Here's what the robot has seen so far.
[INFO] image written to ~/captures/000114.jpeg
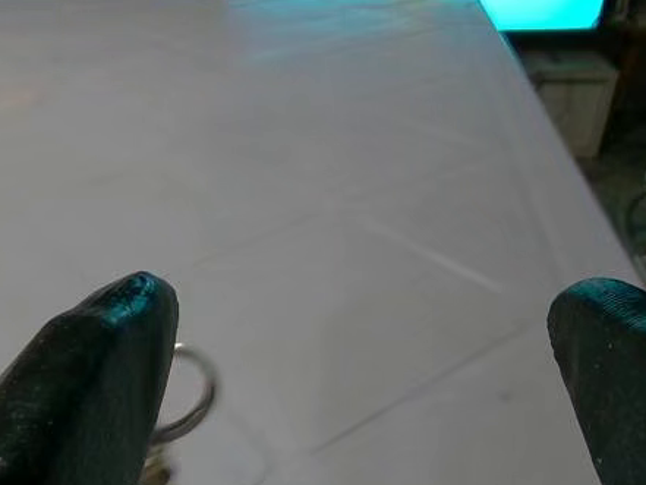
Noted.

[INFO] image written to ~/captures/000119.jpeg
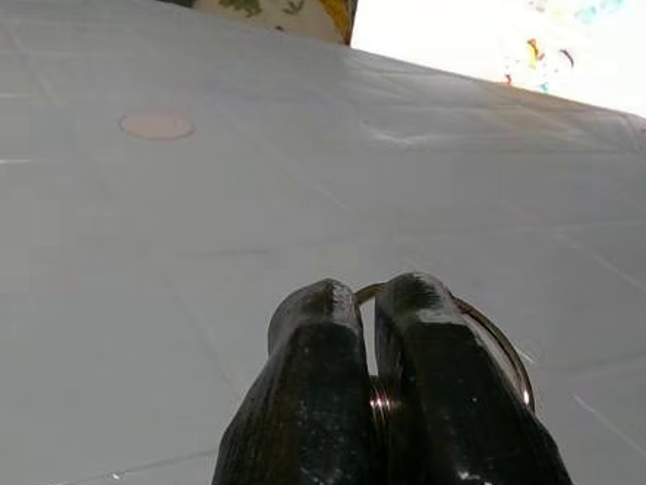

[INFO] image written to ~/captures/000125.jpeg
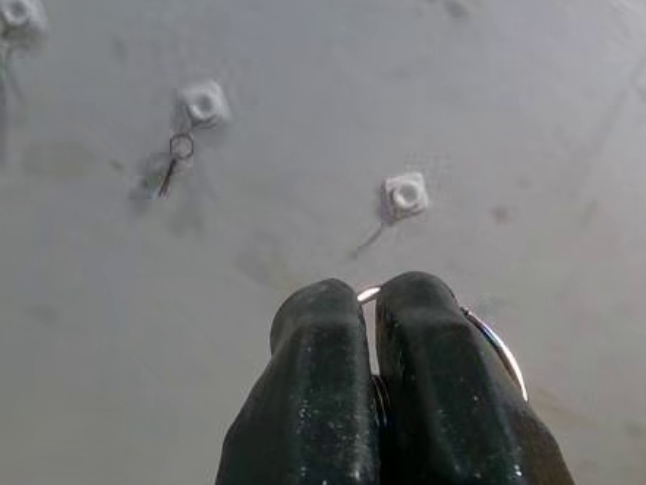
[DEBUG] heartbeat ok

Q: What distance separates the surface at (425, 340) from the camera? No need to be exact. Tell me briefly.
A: Somewhere near 71 mm.
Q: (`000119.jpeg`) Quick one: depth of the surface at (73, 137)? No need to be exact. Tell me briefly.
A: Roughly 367 mm.
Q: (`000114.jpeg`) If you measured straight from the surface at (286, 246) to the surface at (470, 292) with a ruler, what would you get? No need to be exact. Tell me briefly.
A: Somewhere around 83 mm.
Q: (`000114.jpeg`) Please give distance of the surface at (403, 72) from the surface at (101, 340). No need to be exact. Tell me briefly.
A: About 440 mm.
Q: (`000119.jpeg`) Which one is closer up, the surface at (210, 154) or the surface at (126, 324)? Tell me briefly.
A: That would be the surface at (126, 324).
